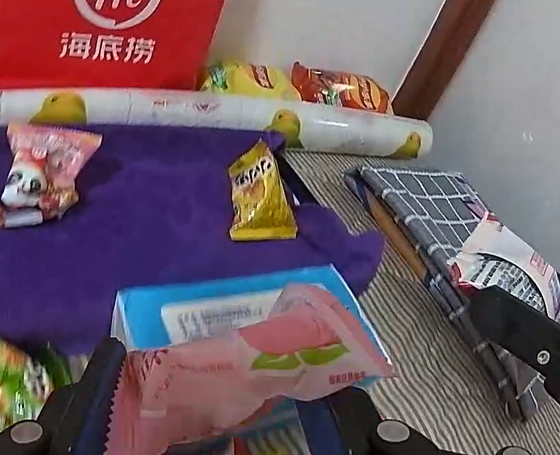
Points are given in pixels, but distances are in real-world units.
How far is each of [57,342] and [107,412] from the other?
6.88 inches

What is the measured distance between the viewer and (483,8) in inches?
25.38

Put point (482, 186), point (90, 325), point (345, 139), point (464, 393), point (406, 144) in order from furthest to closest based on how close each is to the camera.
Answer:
point (482, 186) → point (406, 144) → point (345, 139) → point (464, 393) → point (90, 325)

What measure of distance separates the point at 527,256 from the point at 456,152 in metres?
0.638

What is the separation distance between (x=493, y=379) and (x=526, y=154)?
0.427 meters

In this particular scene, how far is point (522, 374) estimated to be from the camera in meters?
0.357

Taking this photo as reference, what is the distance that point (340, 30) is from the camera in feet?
2.091

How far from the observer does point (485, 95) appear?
69.1cm

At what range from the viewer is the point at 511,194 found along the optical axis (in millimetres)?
673

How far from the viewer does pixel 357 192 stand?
1.701ft

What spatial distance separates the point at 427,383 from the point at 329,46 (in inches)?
20.54

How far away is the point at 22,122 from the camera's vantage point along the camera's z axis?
32.7 cm

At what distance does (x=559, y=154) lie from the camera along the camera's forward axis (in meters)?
0.588

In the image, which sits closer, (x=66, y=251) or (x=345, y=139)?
(x=66, y=251)

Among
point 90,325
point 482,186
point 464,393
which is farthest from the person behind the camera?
point 482,186

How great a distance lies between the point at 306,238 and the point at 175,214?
4.85 inches

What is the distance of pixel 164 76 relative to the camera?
0.436 m

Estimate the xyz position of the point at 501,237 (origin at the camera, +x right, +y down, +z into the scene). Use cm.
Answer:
(10.3, 0.4, 18.3)

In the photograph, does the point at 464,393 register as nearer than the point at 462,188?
Yes

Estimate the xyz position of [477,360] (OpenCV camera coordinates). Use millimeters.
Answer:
(203, 129, 392)

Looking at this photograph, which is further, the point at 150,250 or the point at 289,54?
the point at 289,54

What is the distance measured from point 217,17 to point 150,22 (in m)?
0.073

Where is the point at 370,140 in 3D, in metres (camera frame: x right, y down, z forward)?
(0.127, -0.119, 0.586)
